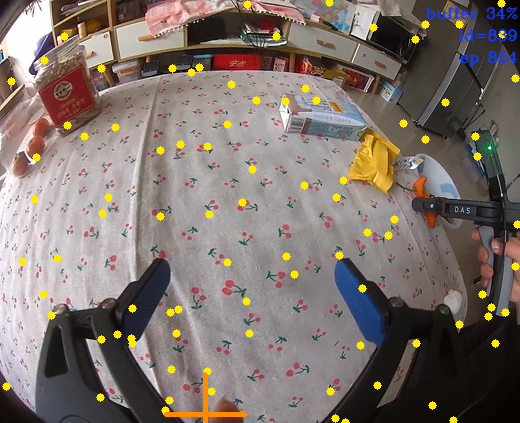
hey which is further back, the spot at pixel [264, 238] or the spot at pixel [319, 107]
the spot at pixel [319, 107]
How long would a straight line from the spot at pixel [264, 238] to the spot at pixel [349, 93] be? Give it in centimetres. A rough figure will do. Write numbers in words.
one hundred thirty-seven centimetres
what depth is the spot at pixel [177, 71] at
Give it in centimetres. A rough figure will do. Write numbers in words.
seventy-nine centimetres
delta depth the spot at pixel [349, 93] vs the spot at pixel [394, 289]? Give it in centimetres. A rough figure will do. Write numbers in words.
ninety-three centimetres
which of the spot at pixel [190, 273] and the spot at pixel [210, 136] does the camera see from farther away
the spot at pixel [210, 136]
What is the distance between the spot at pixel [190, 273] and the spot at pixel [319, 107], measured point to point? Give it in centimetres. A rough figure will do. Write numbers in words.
twenty-four centimetres
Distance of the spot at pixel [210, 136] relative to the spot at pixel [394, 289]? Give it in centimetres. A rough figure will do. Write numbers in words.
twenty-seven centimetres
